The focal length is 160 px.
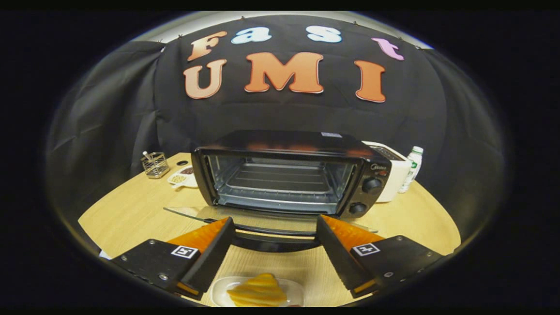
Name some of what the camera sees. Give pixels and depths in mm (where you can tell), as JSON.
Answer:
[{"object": "black toaster oven", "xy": [291, 173], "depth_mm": 418}, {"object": "wire holder", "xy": [156, 164]}, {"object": "yellow pastry-like food", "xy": [257, 290]}, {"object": "round wooden table", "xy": [131, 213]}, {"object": "white appliance", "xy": [395, 173], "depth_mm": 316}, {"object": "small white plate", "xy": [295, 289]}]

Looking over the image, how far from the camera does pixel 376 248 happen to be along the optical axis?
63 mm

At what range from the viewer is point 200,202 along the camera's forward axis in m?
0.377

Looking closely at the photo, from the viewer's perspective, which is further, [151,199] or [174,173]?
[174,173]

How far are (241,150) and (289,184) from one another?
0.159 m

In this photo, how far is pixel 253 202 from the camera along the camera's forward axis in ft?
1.060

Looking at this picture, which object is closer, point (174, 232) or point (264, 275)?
point (264, 275)

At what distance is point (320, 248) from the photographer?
9.46 inches

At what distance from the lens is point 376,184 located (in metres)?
0.233

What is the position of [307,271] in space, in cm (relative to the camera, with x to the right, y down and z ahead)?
(4.8, 21.9, 18.9)

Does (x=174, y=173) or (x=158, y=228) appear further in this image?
(x=174, y=173)

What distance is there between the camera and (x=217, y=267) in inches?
3.00

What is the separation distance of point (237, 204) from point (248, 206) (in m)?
0.027

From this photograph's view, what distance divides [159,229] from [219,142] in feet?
0.956

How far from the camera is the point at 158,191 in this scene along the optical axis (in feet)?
1.317

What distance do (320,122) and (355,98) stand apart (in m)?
0.244

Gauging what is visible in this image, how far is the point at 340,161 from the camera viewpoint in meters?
0.246

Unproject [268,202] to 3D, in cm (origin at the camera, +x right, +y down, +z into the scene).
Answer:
(-2.3, 10.8, 31.6)
